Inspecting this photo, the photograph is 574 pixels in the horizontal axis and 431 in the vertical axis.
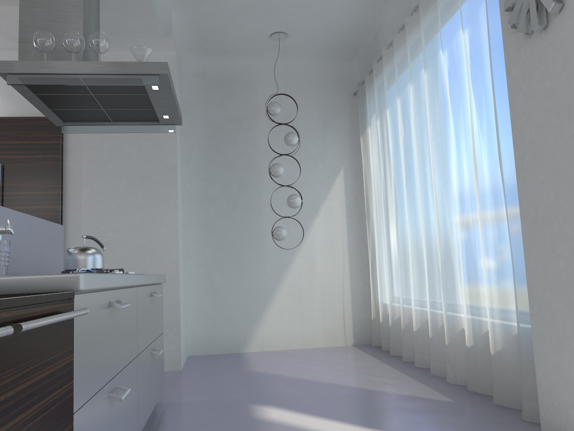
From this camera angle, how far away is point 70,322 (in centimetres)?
148

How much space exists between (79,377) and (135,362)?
983 mm

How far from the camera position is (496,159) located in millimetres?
3130

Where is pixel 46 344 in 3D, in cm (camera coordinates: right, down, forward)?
(-62, 33, 128)

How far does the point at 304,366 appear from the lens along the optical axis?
4684 millimetres

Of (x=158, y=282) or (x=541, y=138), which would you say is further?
(x=158, y=282)

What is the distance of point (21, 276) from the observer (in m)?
1.51

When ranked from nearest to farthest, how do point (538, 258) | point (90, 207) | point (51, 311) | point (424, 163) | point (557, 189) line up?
point (51, 311)
point (557, 189)
point (538, 258)
point (424, 163)
point (90, 207)

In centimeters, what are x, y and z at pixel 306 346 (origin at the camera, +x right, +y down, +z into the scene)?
(23, 153, 580)

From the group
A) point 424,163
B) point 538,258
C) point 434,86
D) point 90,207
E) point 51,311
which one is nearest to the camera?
point 51,311

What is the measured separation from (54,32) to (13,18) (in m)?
2.13

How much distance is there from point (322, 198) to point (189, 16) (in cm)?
251

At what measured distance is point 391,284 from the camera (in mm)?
5015

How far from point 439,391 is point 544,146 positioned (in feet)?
6.24

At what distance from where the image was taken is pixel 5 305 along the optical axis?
1044 millimetres

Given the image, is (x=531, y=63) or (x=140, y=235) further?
(x=140, y=235)

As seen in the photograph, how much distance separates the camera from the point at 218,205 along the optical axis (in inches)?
231

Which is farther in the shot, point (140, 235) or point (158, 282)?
point (140, 235)

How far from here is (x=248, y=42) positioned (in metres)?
5.66

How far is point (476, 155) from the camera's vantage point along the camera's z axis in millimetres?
3242

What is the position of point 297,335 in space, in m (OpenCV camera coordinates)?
(0.13, 1.40, 5.80)

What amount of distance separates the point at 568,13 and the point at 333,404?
8.54 ft

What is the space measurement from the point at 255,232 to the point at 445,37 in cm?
310
